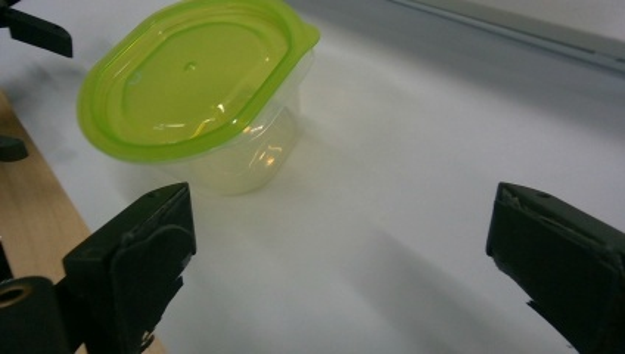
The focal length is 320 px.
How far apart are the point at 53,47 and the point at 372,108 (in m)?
0.252

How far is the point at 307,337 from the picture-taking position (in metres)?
0.136

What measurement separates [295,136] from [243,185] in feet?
0.136

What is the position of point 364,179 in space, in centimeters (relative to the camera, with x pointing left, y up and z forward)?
(-2.7, -0.1, 16.7)

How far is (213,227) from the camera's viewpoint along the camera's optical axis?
0.172m

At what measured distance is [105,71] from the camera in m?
0.154

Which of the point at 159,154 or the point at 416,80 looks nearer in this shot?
the point at 159,154

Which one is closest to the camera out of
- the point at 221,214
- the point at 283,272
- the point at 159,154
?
the point at 159,154

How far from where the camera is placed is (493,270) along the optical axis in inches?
5.24

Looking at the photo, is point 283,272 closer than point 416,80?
Yes

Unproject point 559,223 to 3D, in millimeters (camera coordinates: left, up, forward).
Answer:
(-51, -10, 65)

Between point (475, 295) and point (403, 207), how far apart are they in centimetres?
4.8

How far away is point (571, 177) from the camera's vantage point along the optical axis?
14.5 cm

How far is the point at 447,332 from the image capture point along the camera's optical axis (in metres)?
0.126

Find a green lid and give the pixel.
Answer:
(193, 81)

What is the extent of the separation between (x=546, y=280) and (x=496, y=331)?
0.228 feet

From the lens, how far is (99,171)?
0.696ft

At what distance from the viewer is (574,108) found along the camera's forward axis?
6.34 inches
